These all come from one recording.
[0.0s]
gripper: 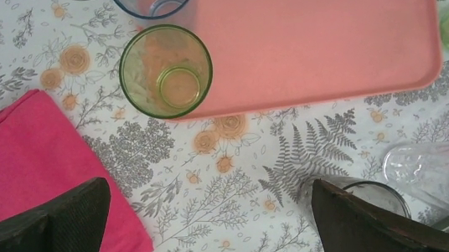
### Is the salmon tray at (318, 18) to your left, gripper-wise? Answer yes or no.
no

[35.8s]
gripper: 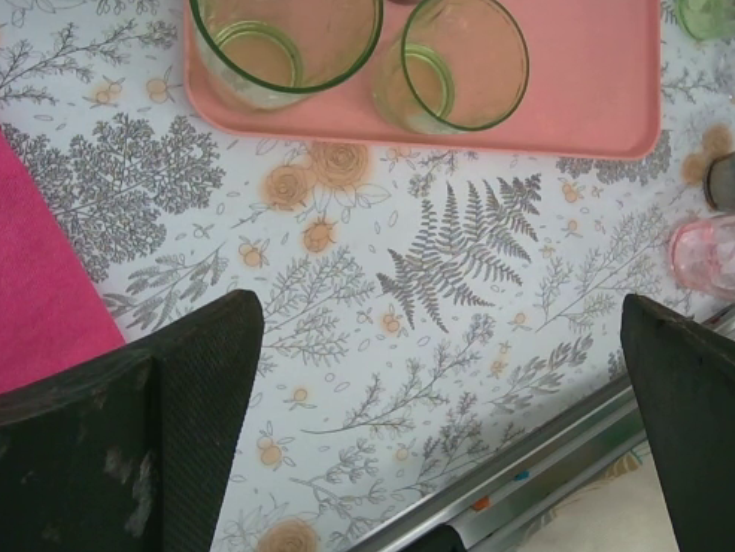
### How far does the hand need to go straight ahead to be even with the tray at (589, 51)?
About 348mm along the axis.

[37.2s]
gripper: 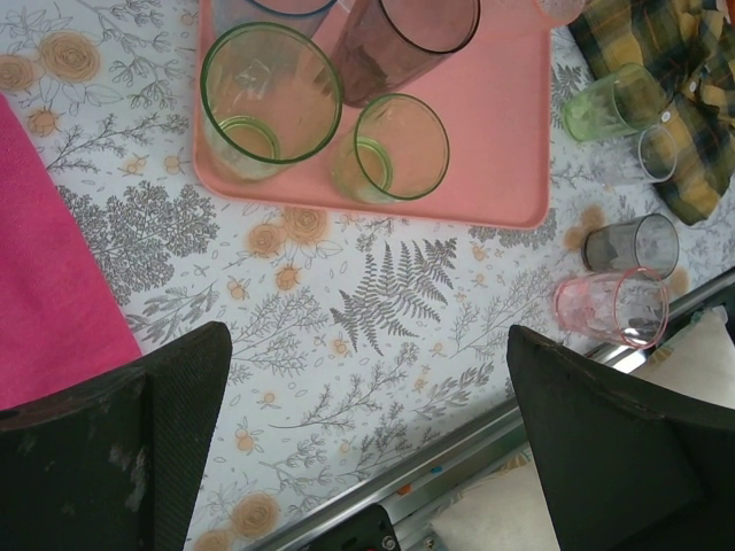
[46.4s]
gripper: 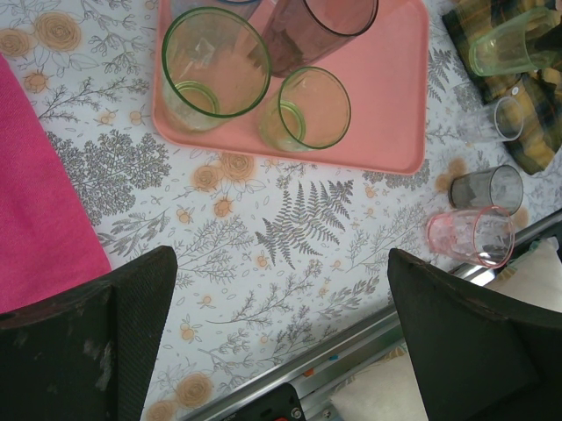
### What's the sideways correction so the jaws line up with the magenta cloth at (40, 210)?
Probably 221mm left.

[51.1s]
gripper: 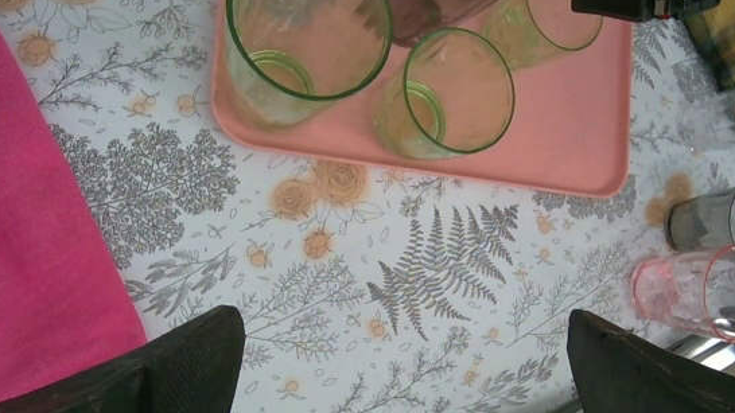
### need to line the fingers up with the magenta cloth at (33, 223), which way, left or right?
Left, as far as I can tell.

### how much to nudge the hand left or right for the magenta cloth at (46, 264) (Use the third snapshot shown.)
That's 230mm left.

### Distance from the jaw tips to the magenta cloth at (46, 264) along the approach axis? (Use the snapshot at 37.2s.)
127mm or so.

